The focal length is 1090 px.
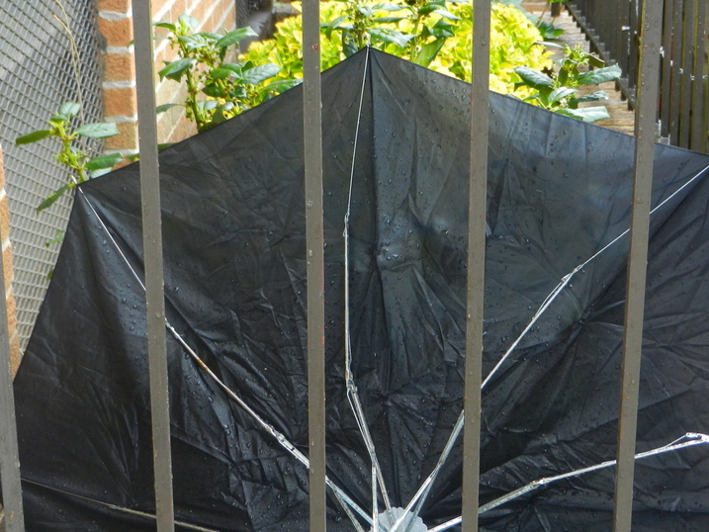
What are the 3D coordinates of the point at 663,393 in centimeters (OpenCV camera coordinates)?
(43, 18, 152)

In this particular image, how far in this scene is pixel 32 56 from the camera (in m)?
2.91

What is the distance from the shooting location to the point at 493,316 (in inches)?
64.6

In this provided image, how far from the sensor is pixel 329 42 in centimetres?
303

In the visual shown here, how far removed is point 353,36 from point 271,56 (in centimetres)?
39

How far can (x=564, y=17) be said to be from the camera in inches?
269

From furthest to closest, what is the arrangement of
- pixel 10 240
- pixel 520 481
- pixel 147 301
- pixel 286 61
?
pixel 286 61 → pixel 10 240 → pixel 520 481 → pixel 147 301

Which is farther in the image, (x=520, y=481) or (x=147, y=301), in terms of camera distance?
(x=520, y=481)

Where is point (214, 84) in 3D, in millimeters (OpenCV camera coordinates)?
(-349, -451, 2725)

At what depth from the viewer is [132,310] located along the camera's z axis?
1.69 meters

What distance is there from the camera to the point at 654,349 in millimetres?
1540

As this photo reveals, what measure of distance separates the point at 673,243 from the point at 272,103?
0.66 m

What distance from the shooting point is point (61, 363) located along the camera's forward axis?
164 cm

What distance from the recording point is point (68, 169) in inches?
124

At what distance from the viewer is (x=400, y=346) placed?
1.64m

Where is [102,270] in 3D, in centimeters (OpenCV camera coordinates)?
(-39, 1, 170)

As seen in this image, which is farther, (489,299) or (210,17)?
(210,17)

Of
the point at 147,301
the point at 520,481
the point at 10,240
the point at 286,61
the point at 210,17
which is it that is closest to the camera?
the point at 147,301

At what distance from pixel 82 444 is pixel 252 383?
0.26 m

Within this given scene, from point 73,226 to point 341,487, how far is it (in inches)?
23.5

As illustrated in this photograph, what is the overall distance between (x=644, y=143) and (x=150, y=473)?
869 mm

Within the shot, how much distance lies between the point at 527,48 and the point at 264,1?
3.54 meters

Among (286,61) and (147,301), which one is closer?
(147,301)
